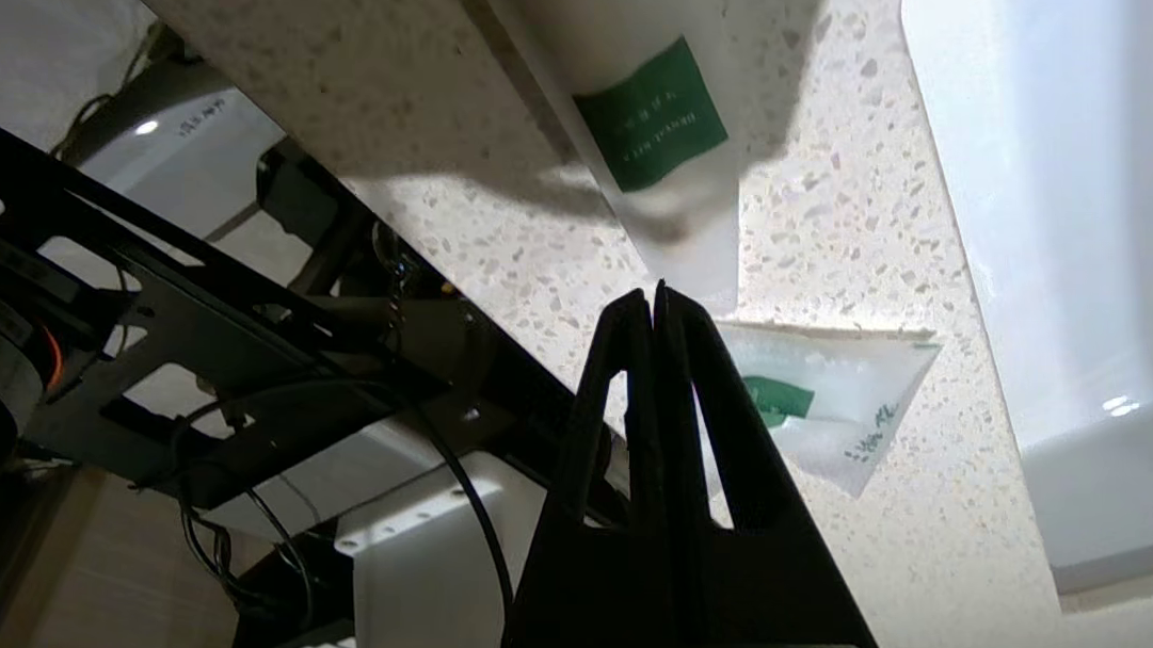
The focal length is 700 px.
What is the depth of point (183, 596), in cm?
175.9
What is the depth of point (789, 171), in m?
0.177
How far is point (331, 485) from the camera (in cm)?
38.5
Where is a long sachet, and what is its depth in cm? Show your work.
Pixel: (649, 116)
Opposite edges: (573, 145), (735, 74)
Size in pixels = sqrt((735 - 573)**2 + (145 - 74)**2) = 177 px
True size ~ 3.9 cm
Distance = focal length * true size / size in pixels = 700 * 3.9 / 177 = 15.4 cm
